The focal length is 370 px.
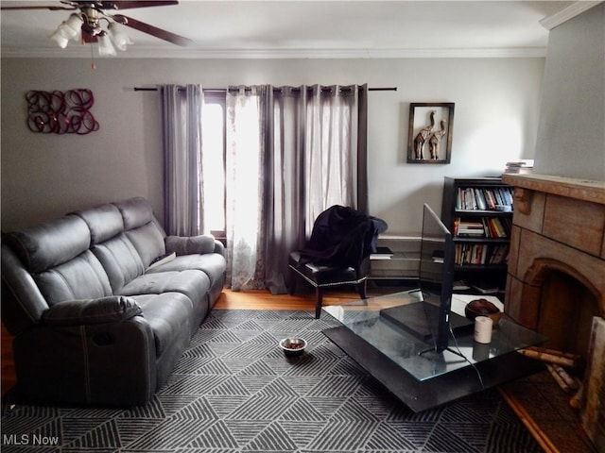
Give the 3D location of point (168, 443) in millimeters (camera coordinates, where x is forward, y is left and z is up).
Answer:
(1893, 677, -1097)

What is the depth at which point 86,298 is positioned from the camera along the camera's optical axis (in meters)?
2.44

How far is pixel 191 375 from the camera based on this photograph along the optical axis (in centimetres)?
247

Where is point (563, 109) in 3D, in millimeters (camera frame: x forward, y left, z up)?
(2518, -1759, 785)

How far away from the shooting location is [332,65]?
3.88 metres

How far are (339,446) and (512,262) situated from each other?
1.95 meters

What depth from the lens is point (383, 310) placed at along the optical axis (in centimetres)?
267

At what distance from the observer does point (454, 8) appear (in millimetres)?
2703

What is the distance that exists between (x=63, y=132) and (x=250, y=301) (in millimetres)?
2691

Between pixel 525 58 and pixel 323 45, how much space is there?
2052 millimetres

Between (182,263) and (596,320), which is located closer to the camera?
(596,320)

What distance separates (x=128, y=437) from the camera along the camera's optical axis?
1.92m

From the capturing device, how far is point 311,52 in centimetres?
381

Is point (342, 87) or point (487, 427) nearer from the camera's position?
point (487, 427)

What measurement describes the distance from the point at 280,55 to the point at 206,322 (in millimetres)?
2732

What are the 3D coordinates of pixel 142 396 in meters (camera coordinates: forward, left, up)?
(2.10, 0.90, -0.96)

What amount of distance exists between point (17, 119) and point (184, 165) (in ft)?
6.14

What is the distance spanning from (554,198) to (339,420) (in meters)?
1.92

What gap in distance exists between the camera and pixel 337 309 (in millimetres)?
2768

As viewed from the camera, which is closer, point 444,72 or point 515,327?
point 515,327

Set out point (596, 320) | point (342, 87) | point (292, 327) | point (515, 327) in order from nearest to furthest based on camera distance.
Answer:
point (596, 320), point (515, 327), point (292, 327), point (342, 87)

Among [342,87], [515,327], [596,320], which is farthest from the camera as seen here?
[342,87]

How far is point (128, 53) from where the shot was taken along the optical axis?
12.5 feet
